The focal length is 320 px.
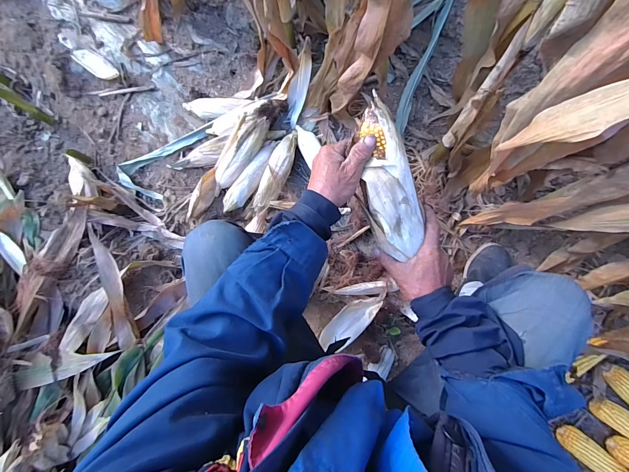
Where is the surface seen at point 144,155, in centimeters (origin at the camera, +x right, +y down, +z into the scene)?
(-57.1, -27.0, 106.5)

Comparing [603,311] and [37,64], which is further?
[37,64]

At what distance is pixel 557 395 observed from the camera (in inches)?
14.80

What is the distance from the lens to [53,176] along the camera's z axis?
1.084m

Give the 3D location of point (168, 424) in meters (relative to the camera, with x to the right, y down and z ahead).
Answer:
(-0.118, 0.153, 0.257)

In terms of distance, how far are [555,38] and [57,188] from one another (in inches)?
52.59

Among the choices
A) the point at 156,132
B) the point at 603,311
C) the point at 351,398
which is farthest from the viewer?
the point at 156,132

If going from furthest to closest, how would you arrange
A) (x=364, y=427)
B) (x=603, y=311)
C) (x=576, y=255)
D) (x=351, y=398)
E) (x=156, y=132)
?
(x=156, y=132)
(x=603, y=311)
(x=576, y=255)
(x=351, y=398)
(x=364, y=427)

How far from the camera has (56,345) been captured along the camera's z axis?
32.89 inches

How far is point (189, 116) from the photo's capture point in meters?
1.063

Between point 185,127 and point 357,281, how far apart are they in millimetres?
760

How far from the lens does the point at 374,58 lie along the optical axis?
2.011 feet

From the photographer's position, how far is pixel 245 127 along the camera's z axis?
3.065 feet

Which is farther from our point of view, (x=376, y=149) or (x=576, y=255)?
(x=576, y=255)

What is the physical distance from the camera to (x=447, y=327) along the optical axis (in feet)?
1.418

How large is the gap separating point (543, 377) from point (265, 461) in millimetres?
360

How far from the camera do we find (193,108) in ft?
3.419

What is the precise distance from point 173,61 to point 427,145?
3.049 feet

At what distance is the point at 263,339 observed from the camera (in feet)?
1.323

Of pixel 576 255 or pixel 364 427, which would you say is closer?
pixel 364 427

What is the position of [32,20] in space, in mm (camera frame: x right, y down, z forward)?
(-1082, -827, 1221)

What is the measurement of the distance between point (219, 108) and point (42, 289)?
28.63 inches

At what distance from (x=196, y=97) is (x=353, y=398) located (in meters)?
1.119
